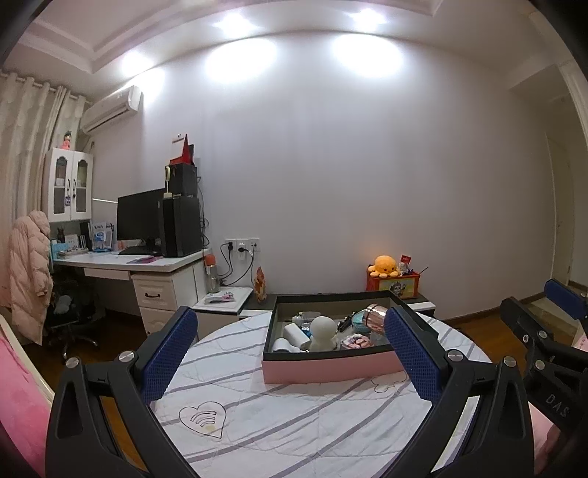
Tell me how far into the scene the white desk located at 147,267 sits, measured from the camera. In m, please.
1.05 m
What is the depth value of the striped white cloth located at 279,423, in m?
0.21 m
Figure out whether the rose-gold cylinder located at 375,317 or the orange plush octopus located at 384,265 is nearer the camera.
the rose-gold cylinder
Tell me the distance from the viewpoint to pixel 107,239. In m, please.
1.62 m
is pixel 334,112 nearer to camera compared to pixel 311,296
no
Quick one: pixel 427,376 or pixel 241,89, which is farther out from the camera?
pixel 241,89
